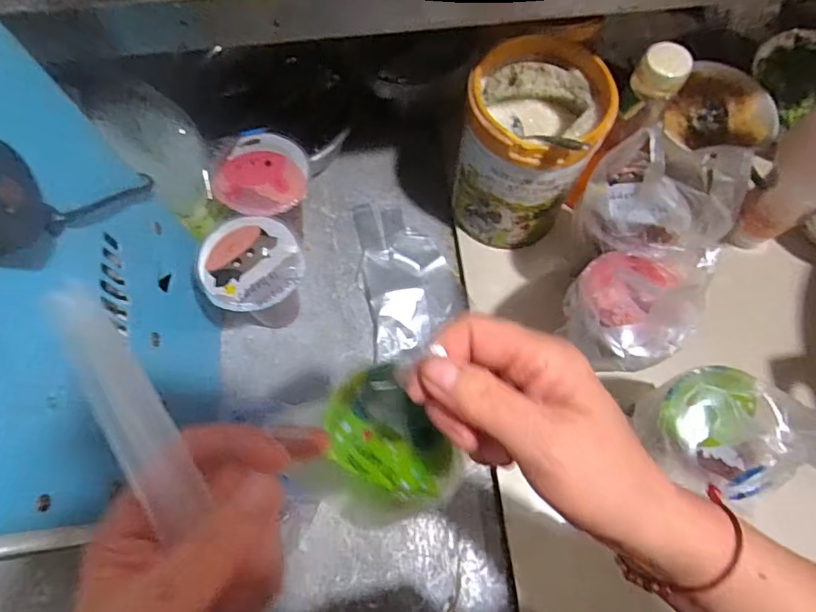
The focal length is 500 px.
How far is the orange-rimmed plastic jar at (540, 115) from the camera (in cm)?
52.9
